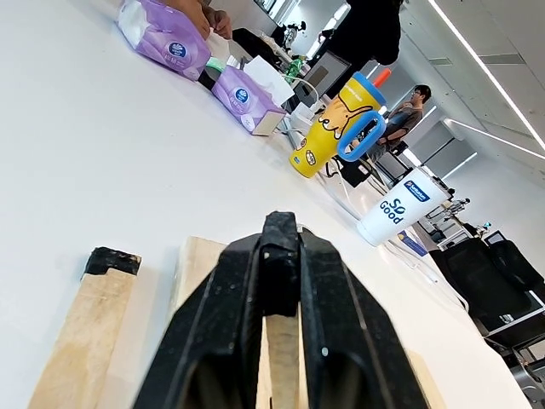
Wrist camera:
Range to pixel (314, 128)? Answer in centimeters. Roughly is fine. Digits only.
53
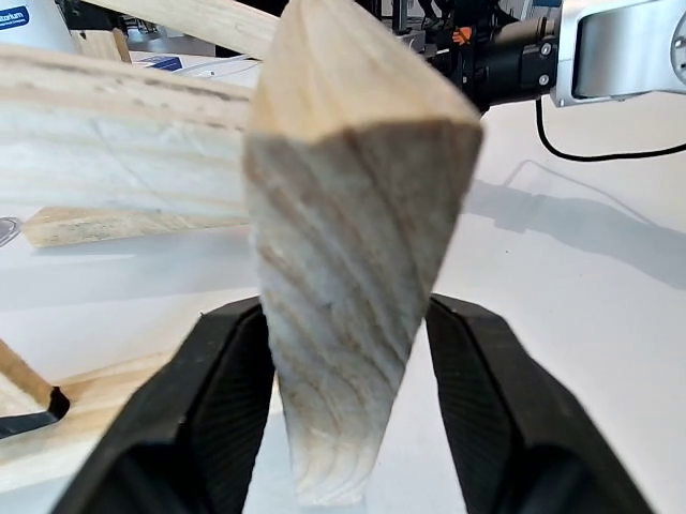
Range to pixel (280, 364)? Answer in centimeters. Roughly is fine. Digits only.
7
